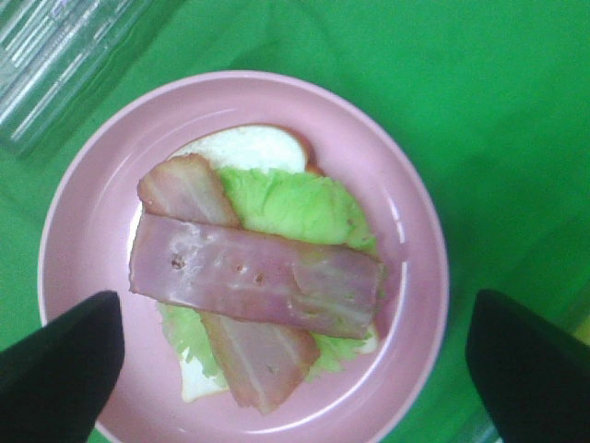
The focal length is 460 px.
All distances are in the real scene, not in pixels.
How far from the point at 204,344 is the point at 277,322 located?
0.040 meters

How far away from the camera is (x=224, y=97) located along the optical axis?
0.794 feet

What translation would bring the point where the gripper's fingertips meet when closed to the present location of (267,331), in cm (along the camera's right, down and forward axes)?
(-1.4, 3.2, 10.9)

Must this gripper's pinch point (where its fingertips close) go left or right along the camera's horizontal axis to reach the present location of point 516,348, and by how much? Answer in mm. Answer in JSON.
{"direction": "right", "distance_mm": 47}

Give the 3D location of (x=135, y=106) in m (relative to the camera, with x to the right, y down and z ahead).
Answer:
(-0.080, -0.049, 0.232)

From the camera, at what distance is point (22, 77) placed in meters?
0.265

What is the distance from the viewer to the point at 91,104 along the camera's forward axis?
0.872 feet

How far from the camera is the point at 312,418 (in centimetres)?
24.8

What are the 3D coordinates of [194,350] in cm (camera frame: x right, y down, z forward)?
(-5.1, 7.3, 23.5)

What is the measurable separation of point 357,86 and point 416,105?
0.110 feet

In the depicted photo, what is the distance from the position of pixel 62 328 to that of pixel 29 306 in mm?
213

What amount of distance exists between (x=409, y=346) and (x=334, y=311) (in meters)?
0.044

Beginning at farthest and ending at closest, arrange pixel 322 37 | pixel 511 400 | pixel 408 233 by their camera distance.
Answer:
pixel 322 37 > pixel 408 233 > pixel 511 400

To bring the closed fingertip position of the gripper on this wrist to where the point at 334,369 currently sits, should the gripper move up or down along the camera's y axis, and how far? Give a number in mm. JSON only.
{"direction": "down", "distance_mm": 51}

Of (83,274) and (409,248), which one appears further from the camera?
(83,274)

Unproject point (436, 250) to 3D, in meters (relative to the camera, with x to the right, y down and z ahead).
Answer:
(0.068, 0.022, 0.222)

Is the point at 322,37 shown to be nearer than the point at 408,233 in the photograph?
No

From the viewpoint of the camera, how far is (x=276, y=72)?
0.255 metres

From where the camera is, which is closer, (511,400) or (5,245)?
(511,400)

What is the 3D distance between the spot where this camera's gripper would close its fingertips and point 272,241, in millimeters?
110

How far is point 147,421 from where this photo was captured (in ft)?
0.808

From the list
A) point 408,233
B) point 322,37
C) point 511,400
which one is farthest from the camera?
point 322,37

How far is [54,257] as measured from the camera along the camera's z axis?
243 mm

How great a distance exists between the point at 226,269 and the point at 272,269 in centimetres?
2.3

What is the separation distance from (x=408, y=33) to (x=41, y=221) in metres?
0.233

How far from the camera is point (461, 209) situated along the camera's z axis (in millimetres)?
251

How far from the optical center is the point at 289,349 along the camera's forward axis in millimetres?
229
